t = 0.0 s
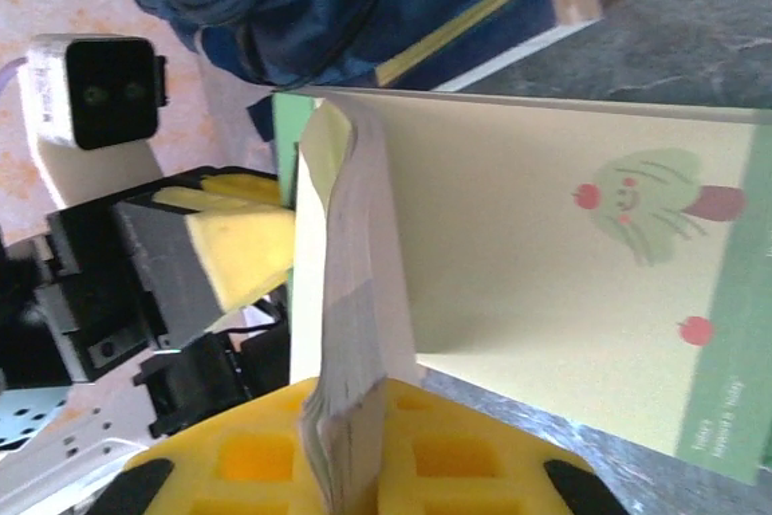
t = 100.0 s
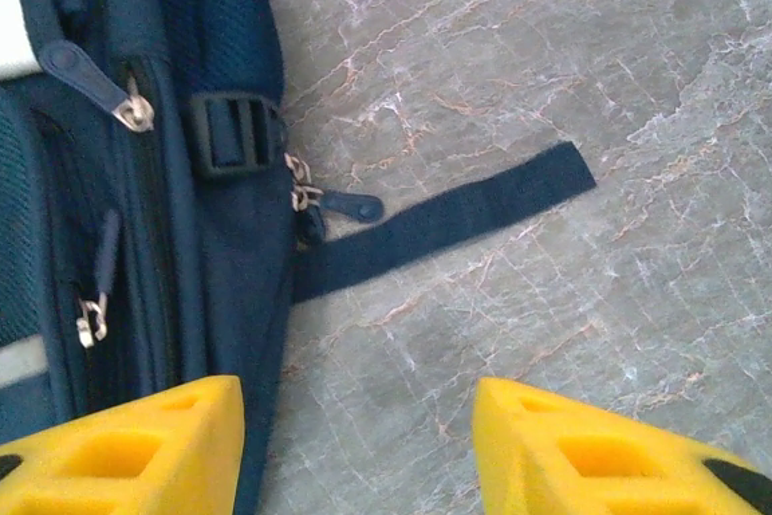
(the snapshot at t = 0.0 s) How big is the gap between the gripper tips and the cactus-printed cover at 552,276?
7 centimeters.
